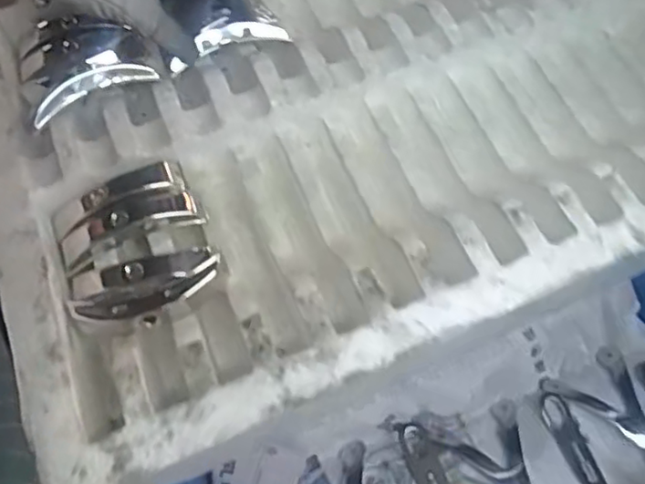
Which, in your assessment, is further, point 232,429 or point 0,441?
point 232,429

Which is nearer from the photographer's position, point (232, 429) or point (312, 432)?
point (232, 429)

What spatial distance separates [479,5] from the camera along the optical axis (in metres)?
0.452

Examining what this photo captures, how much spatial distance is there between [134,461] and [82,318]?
8.7 centimetres

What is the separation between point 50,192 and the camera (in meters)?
0.399

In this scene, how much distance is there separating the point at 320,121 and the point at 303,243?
0.087m

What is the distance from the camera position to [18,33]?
18.58 inches

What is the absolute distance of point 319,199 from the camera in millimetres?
417

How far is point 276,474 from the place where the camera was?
556 millimetres

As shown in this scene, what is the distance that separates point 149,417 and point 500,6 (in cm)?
36.7

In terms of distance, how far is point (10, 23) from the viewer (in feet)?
1.523

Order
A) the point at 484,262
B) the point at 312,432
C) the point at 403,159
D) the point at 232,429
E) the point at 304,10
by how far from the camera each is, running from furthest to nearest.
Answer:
the point at 312,432 > the point at 304,10 > the point at 403,159 > the point at 484,262 > the point at 232,429

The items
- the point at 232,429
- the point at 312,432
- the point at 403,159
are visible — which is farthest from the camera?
the point at 312,432

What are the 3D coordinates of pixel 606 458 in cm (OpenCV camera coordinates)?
(24.7, 18.3, 57.7)

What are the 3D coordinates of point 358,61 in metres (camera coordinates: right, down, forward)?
(0.025, -0.128, 0.430)

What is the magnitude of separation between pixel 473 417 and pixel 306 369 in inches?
12.43

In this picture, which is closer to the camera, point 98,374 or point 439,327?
point 439,327

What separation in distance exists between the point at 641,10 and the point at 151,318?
0.423 m

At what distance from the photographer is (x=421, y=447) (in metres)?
0.595

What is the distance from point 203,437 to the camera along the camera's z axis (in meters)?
0.337

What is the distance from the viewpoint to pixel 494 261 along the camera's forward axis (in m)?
0.374

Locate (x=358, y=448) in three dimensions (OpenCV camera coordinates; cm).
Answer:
(3.3, 17.9, 59.5)

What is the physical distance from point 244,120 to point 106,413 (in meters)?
0.199
